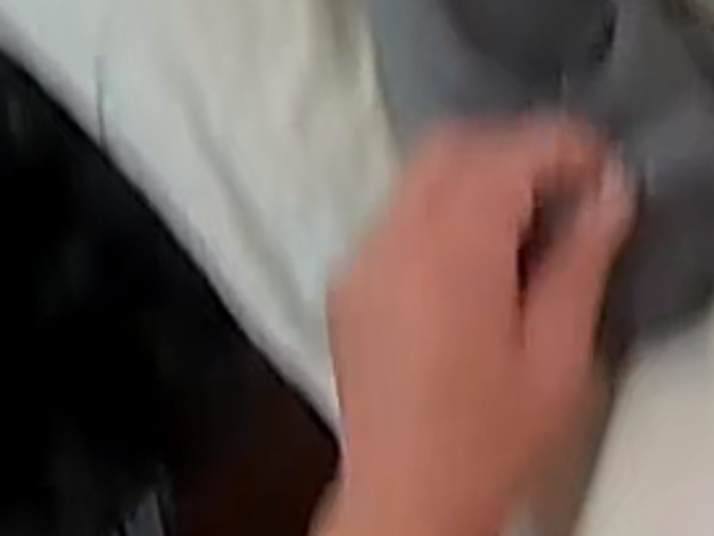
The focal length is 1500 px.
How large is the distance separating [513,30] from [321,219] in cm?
9.4

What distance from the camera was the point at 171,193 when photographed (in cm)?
54.4

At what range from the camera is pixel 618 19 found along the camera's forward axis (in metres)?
0.46

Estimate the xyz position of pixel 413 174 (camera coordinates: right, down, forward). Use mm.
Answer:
(16, -27, 439)

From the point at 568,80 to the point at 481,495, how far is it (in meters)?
0.13

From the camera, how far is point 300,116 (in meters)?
0.50

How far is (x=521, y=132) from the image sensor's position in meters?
0.44

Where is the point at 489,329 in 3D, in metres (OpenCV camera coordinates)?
(0.037, 0.017, 0.419)

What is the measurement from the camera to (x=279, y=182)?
19.98 inches

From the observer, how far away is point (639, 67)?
0.46m

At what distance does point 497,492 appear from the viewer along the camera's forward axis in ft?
1.43

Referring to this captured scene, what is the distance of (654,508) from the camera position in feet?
1.21

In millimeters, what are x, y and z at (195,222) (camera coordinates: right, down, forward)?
(-56, -17, 546)

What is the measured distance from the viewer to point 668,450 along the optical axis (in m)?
0.39

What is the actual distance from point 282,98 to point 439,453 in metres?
0.14

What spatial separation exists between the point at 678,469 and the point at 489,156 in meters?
0.11
